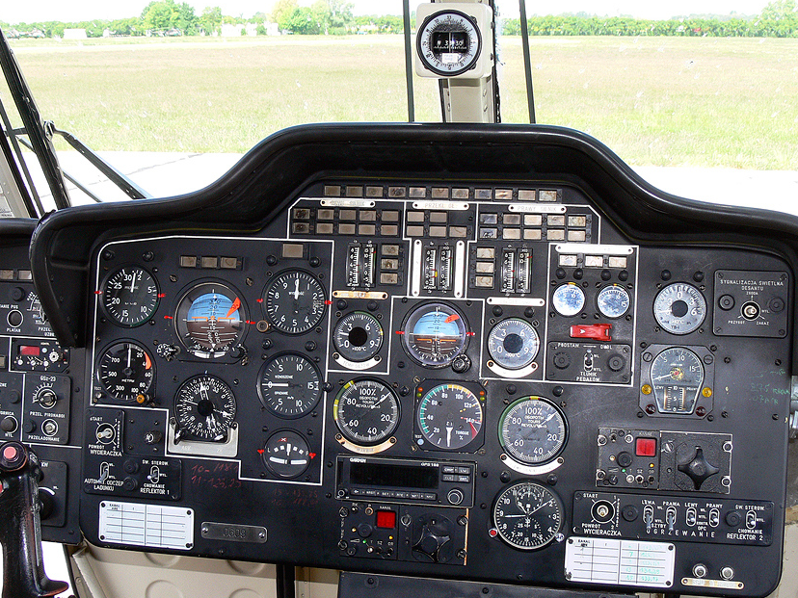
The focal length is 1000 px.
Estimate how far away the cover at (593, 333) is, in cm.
111.1
